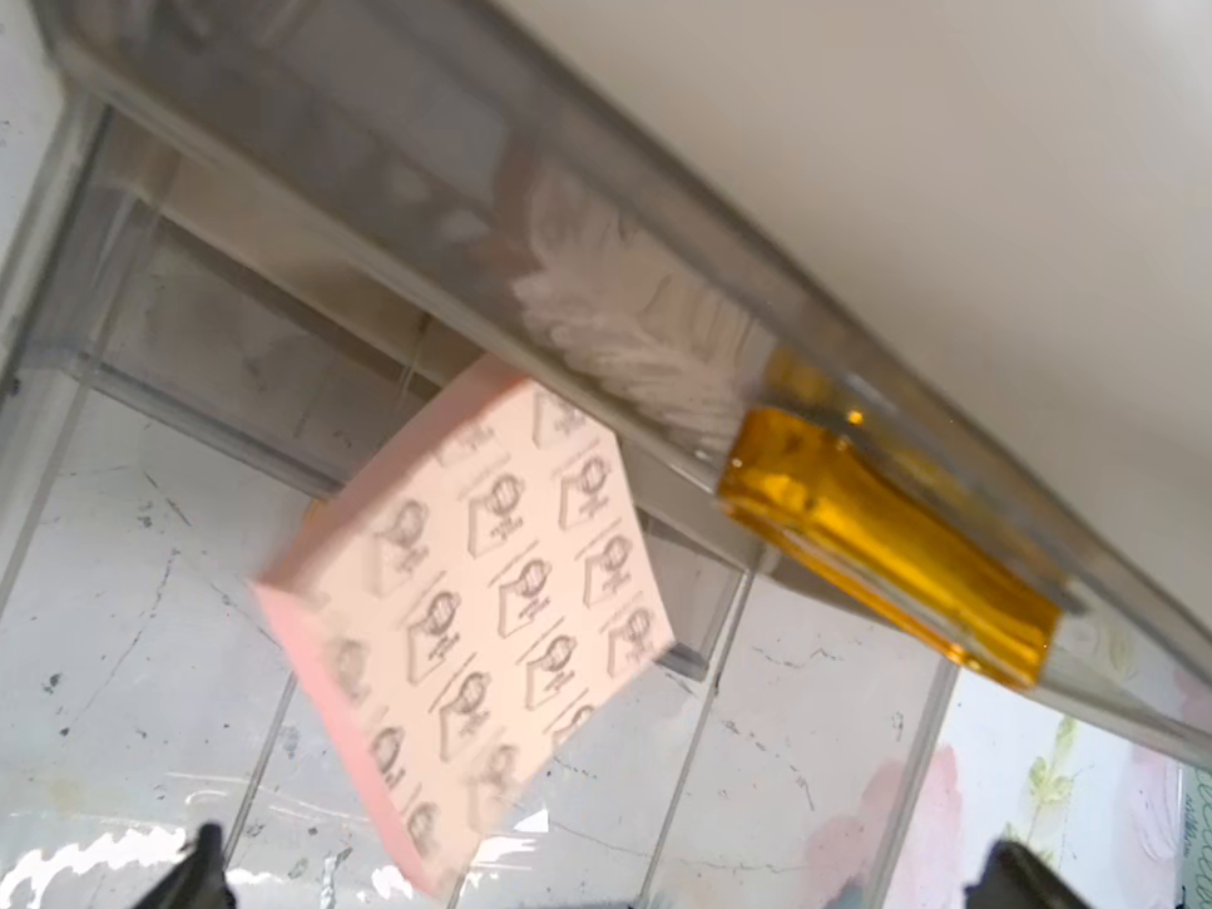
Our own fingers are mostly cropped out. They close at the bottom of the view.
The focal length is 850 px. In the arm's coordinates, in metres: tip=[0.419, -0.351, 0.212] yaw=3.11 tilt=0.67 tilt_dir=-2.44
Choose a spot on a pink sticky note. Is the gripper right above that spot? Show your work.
Pink sticky note: at (459, 593)
Where the gripper would land: (416, 700)
Error right in the picture ≈ 0.009 m
Error up in the picture ≈ 0.017 m
Picture right, in the arm's axes = (cos(yaw), sin(yaw)) = (cos(3.11), sin(3.11)) = (-1.000, 0.032)
Picture up, in the arm's axes = (-sin(yaw), cos(yaw)) = (-0.032, -1.000)
Move = error right · picture right + error up · picture up = 0.009 · (-1.000, 0.032) + 0.017 · (-0.032, -1.000) = (-0.010, -0.017) m
New position = tip + move = (0.419, -0.351) + (-0.010, -0.017) = (0.409, -0.368) m
Length of the move = √((-0.010)² + (-0.017)²) = 0.01972 m
Lined up (within 0.02 m)? 0.01972 < 0.02, so yes
